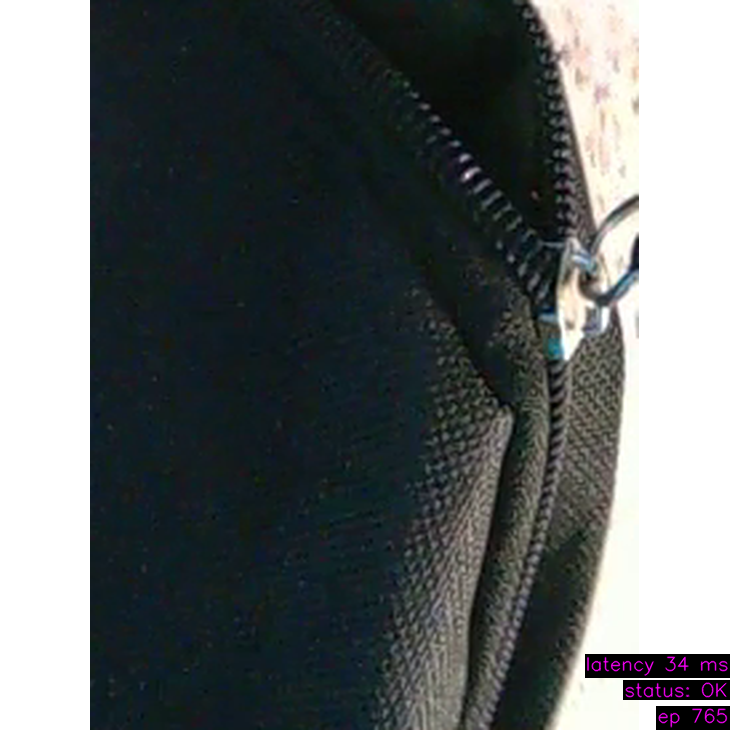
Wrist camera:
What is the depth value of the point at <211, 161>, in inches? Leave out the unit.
7.3
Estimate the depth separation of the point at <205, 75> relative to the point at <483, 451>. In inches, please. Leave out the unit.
1.3
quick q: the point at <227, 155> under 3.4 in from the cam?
no
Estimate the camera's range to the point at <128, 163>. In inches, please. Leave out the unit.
7.4
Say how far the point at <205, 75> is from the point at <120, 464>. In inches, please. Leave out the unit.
2.8
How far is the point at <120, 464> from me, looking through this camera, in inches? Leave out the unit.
7.6
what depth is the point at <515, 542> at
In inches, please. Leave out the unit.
6.3
